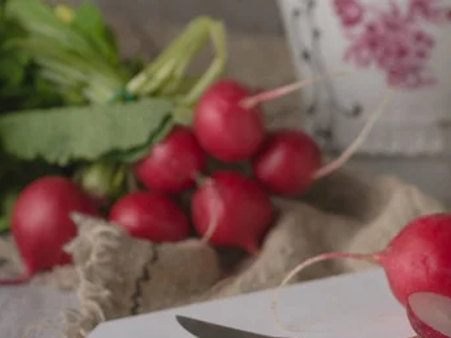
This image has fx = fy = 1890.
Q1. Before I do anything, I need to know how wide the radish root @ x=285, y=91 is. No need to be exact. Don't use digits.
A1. Three millimetres

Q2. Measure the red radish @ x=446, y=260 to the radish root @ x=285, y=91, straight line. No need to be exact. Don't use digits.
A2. One hundred twenty-six millimetres

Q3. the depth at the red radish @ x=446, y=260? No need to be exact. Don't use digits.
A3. Five hundred seventy-three millimetres

